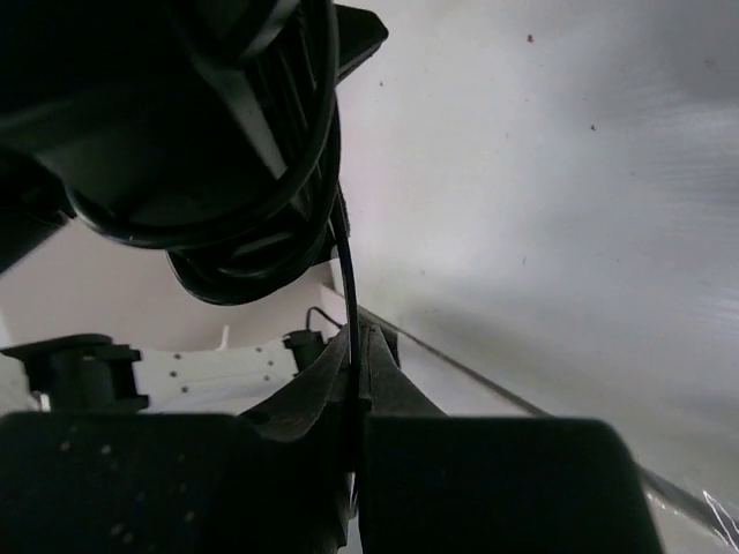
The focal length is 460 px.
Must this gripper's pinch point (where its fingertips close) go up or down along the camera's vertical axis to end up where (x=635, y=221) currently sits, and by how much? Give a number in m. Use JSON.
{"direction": "up", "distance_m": 0.044}

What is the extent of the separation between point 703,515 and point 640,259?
0.126 meters

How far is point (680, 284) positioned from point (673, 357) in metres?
0.037

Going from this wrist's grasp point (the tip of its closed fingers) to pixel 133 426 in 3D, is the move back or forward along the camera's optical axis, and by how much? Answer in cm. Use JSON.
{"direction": "back", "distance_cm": 11.6}

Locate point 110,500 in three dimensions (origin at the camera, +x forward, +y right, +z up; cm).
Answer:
(3.0, -1.8, -1.5)

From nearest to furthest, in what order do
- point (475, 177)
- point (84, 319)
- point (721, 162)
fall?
point (721, 162) → point (475, 177) → point (84, 319)

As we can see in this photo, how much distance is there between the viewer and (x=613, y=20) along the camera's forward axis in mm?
194

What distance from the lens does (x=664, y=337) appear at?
0.211 meters

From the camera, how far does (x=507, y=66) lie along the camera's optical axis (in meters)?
0.263

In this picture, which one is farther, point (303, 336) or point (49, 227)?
point (303, 336)

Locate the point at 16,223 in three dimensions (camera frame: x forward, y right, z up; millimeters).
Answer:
(174, -141, 20)

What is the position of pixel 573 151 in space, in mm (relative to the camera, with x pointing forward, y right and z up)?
(234, 100, 63)

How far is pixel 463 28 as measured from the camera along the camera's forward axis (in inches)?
11.48

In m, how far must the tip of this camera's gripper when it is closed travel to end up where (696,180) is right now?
0.146

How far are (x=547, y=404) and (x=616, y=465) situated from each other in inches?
12.03

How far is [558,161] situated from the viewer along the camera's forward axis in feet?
0.804

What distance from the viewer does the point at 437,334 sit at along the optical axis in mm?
457

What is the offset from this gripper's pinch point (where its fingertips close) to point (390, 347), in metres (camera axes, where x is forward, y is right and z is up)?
(0.432, 0.020, -0.076)

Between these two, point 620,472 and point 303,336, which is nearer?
point 620,472

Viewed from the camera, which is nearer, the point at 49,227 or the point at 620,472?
the point at 620,472

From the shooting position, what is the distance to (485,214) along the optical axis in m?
0.322

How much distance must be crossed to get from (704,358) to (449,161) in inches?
8.51

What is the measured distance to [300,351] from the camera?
60.6cm

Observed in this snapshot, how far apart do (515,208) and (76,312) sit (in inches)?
29.02

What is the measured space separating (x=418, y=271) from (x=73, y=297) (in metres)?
0.602

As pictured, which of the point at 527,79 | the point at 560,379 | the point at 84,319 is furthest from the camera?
the point at 84,319

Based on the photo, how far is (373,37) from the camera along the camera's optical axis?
0.626ft
